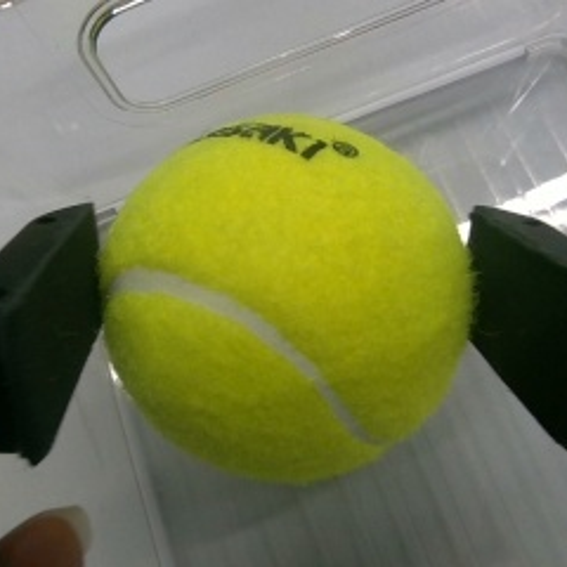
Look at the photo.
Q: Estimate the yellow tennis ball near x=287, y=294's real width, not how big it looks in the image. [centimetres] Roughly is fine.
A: 7 cm or so.
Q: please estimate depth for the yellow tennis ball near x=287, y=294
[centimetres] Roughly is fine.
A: Close to 8 cm.
